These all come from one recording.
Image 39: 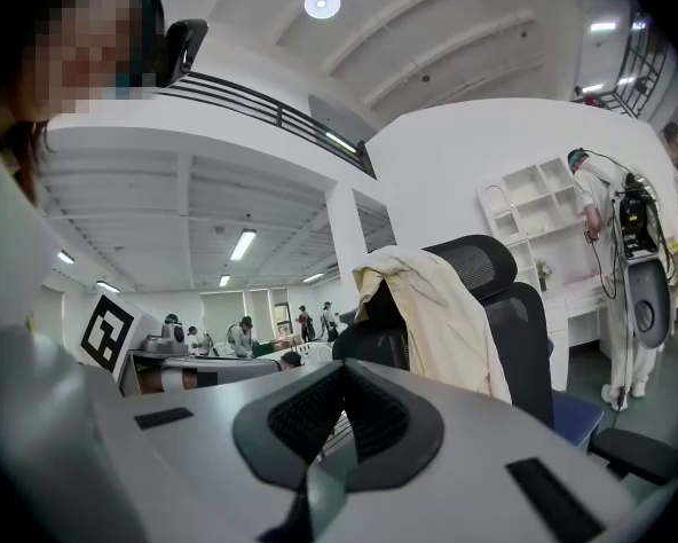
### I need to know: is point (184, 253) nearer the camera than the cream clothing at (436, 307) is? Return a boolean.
false

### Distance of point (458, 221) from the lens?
approx. 1.65 metres

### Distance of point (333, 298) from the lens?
approx. 4.65 metres

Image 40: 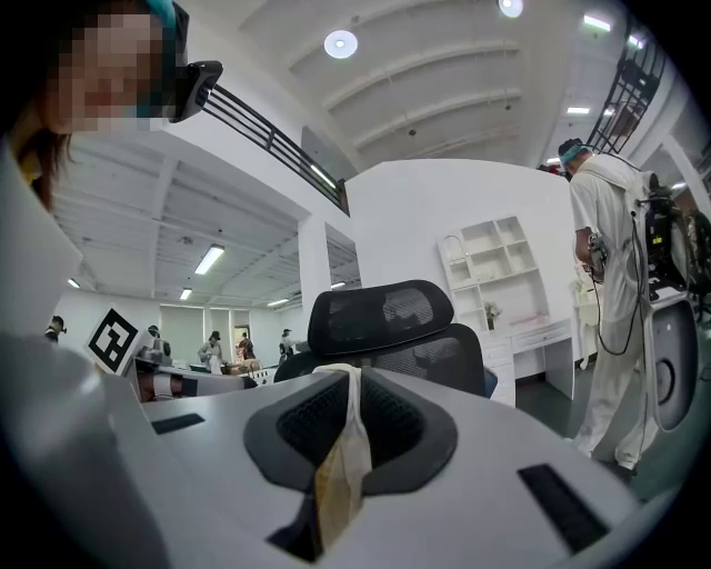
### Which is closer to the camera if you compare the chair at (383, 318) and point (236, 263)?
the chair at (383, 318)

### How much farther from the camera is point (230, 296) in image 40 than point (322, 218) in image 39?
1.31 metres

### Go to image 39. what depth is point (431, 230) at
approx. 1.90 metres

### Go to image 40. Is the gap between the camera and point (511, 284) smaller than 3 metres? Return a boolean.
true

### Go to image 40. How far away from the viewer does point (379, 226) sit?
approx. 2.37 metres

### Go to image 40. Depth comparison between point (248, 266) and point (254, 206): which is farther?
point (248, 266)

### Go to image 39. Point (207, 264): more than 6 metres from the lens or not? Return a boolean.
false

